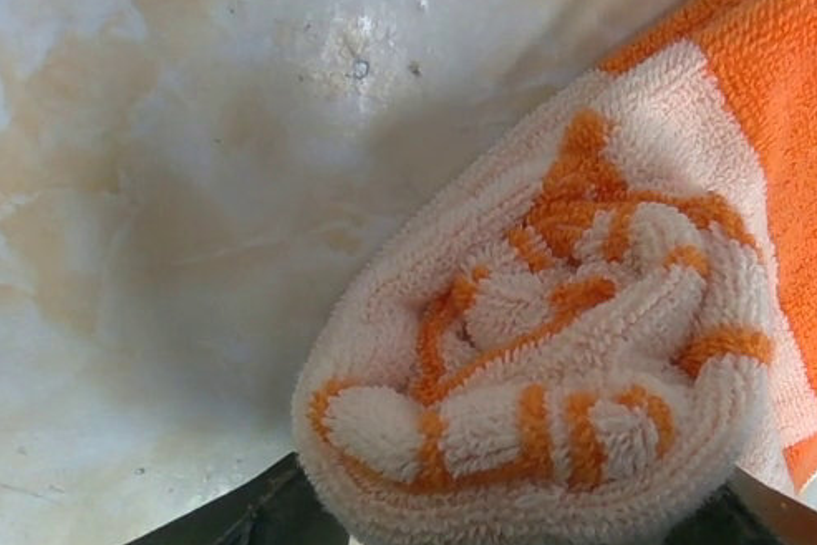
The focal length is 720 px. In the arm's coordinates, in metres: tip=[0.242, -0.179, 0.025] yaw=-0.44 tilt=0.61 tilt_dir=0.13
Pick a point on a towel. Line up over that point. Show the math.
Towel: pixel (632, 323)
Spot straight below the gripper: (500, 442)
Offset right in the image: about 0.006 m
Offset up in the image: about 0.041 m
Image right, in the arm's axes = (cos(yaw), sin(yaw)) = (cos(-0.44), sin(-0.44)) = (0.905, -0.426)
Image up, in the arm's axes = (-sin(yaw), cos(yaw)) = (0.426, 0.905)
Move = offset right * image right + offset up * image up = 0.006 * (0.905, -0.426) + 0.041 * (0.426, 0.905) = (0.023, 0.035) m
New position = tip + move = (0.242, -0.179) + (0.023, 0.035) = (0.265, -0.144) m
Distance to move = sqrt(0.023^2 + 0.035^2) = 0.042 m
Lined up before the move (within 0.02 m)? 0.042 >= 0.02, so no
